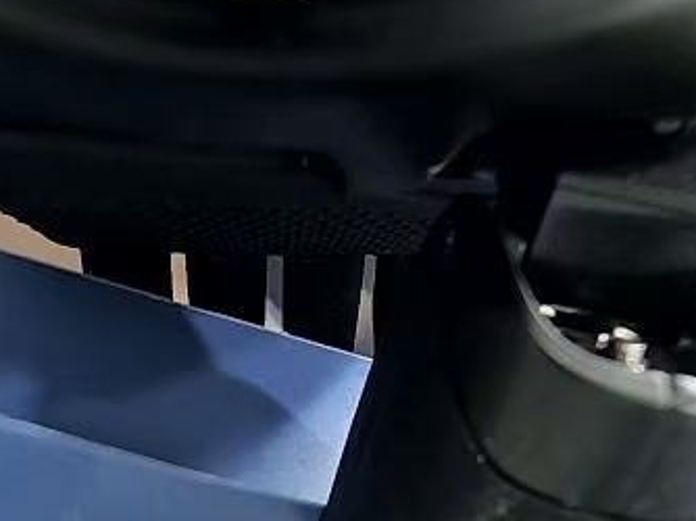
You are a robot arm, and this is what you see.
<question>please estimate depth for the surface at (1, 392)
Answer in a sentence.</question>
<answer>The distance from the camera to the surface at (1, 392) is 82 millimetres.</answer>
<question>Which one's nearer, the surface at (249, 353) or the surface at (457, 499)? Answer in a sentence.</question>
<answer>Out of the surface at (249, 353) and the surface at (457, 499), closest to the camera is the surface at (457, 499).</answer>
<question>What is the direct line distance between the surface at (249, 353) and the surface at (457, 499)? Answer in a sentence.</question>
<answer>Taking depth into account, the surface at (249, 353) and the surface at (457, 499) are 46 millimetres apart.</answer>
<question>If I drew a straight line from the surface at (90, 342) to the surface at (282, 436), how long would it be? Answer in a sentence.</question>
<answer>The surface at (282, 436) lies at a distance from the surface at (90, 342) of about 32 millimetres.</answer>
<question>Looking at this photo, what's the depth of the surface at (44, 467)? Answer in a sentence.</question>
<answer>The surface at (44, 467) appears at a camera distance of 83 millimetres.</answer>
